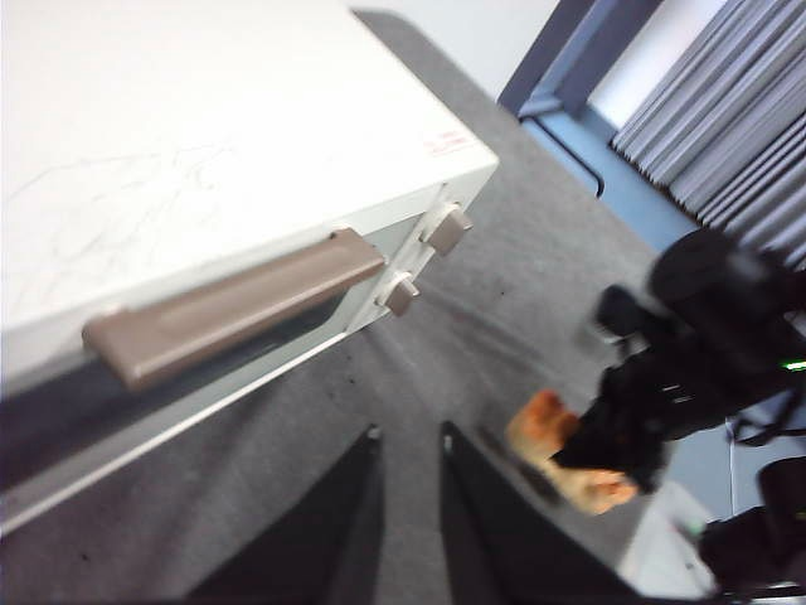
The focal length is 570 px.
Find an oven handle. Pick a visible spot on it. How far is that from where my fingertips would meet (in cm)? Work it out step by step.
Where the fingertips would meet: pixel (417, 440), depth ≈ 12.3 cm
Oven handle: pixel (233, 309), depth ≈ 22.2 cm
Ahead = object depth − fingertip depth = 22.2 − 12.3 = 9.9 cm
Right of the fingertips ≈ -7.0 cm
Down from the fingertips ≈ -2.7 cm
Straight-line distance = √(ahead² + right² + down²) = √(9.9² + (-7.0)² + (-2.7)²) = 12.4 cm
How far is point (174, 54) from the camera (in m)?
0.286
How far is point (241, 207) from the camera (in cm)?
24.2
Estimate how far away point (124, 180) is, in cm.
22.1
